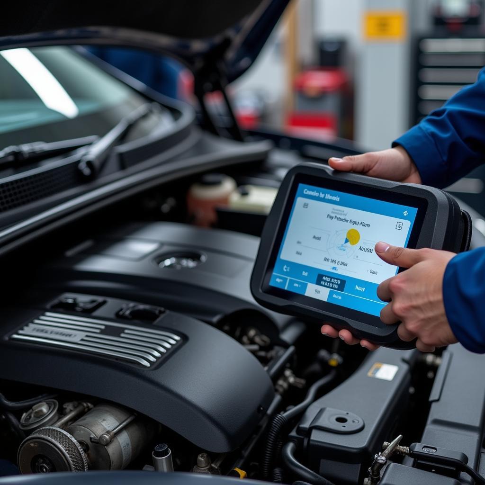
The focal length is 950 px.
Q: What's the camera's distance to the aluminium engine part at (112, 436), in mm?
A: 1168 mm
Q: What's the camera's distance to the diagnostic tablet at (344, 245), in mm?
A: 1287 mm
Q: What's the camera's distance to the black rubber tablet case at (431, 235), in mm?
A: 1208 mm
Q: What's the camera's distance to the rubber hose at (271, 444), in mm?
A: 1227 mm
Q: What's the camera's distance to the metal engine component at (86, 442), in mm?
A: 1176 mm
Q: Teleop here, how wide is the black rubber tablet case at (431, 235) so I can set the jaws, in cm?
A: 29.2 cm
